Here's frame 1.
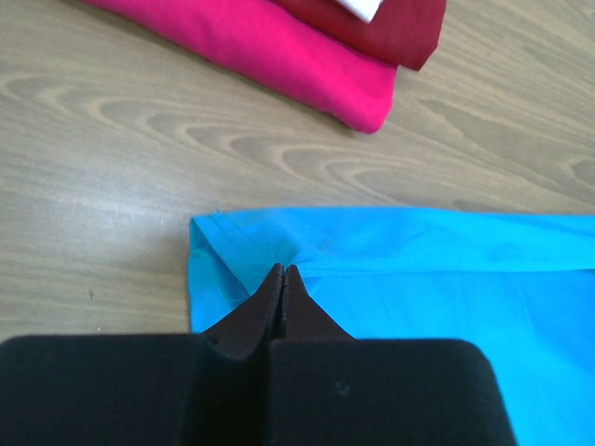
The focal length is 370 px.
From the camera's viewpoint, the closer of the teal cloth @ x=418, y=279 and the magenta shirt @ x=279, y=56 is the magenta shirt.
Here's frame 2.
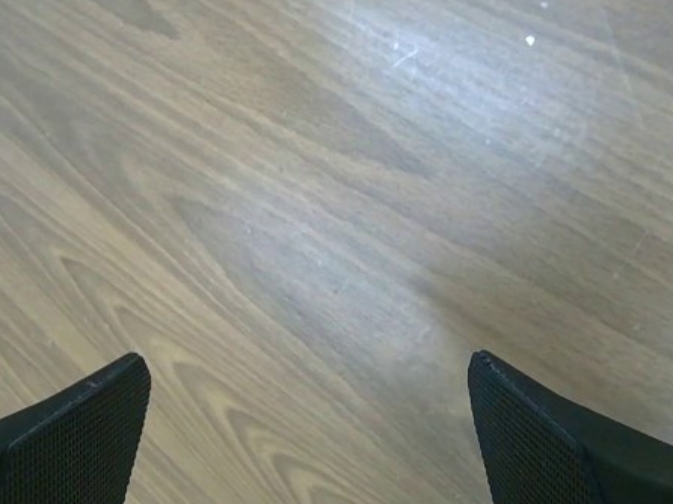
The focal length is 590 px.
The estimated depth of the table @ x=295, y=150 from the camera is 9 inches.
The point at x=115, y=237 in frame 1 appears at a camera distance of 8 inches.
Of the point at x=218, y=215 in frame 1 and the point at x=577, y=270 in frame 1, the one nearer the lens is the point at x=218, y=215 in frame 1.
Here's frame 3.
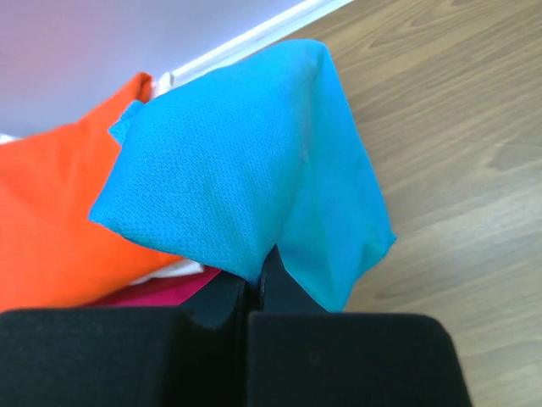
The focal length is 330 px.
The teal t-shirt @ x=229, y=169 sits 4 inches from the camera.
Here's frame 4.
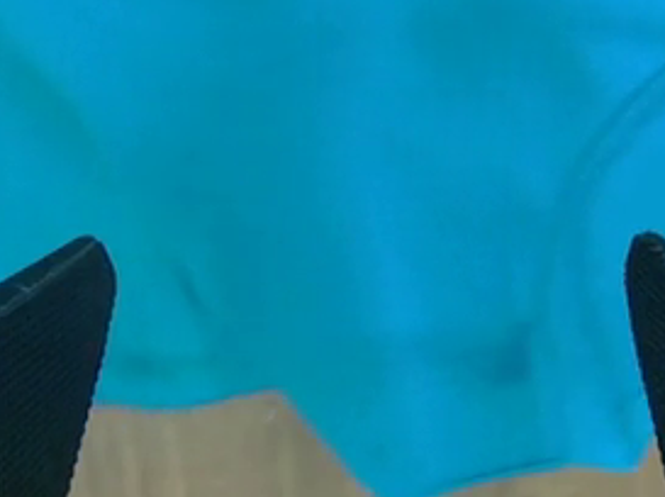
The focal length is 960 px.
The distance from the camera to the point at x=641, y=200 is 9 inches.
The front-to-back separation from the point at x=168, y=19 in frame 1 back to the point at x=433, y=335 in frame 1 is 3 inches.
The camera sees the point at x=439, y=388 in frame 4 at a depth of 10 inches.
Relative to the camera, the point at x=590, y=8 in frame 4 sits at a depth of 8 inches.
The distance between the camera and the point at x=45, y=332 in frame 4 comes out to 5 inches.
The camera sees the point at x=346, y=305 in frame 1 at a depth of 10 inches.
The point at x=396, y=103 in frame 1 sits 11 inches from the camera.
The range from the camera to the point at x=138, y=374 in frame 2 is 6 inches.
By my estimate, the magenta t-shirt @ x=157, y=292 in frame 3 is 13 inches from the camera.
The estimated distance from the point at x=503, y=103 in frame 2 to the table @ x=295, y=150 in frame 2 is 3 inches.
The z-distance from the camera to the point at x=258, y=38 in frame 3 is 16 inches.
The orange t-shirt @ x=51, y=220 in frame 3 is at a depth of 12 inches.
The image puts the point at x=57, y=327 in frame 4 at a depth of 5 inches.
